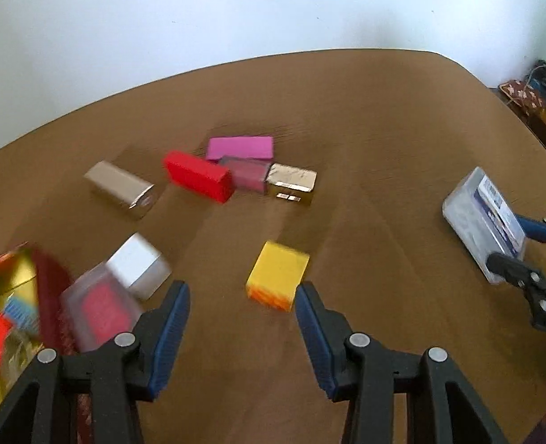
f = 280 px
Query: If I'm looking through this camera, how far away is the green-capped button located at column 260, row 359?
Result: This image doesn't seem to have a green-capped button in it.
Query: What's the depth to the yellow box located at column 278, row 276?
Result: 16.8 cm or so.
Query: Does the photo show a red box?
Result: yes
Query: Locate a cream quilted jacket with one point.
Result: There isn't a cream quilted jacket in this view.
Query: I'd like the distance from the camera to the spot at pixel column 107, row 393.
Result: Roughly 4.9 cm from the viewpoint.
Query: More than 10 cm between the camera and the gold box located at column 291, row 182?
Result: yes
